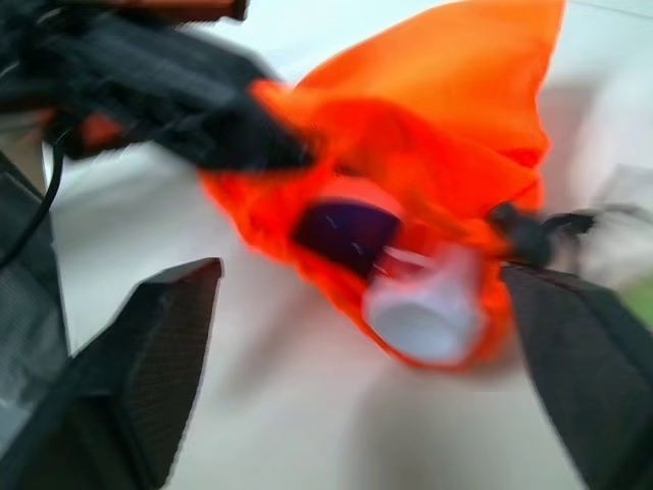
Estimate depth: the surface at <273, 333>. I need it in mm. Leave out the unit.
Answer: 153
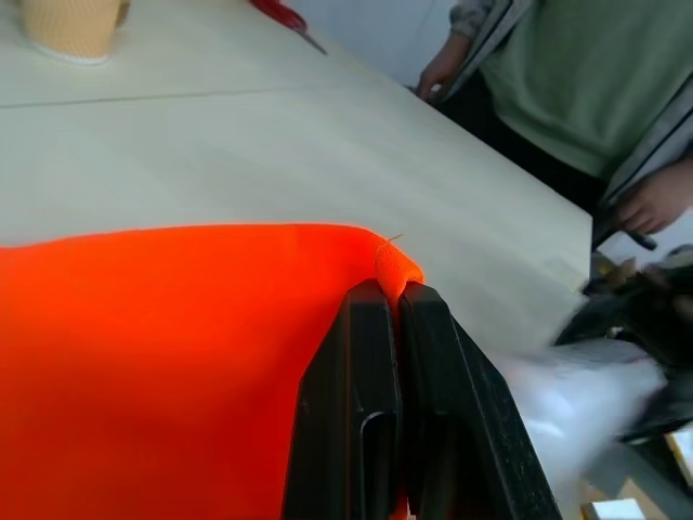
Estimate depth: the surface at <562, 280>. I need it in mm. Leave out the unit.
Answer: 441
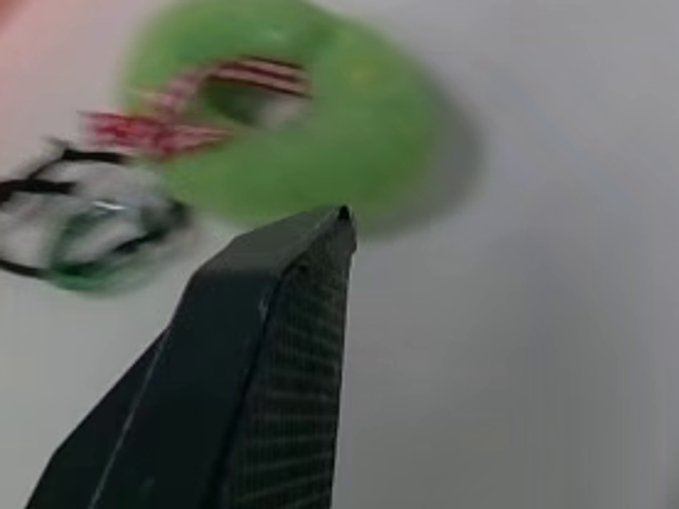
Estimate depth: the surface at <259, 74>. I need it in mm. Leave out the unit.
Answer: 220
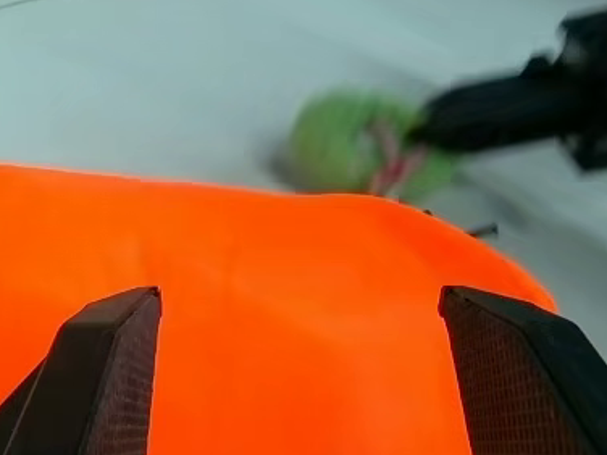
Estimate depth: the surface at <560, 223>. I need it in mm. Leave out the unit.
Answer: 316
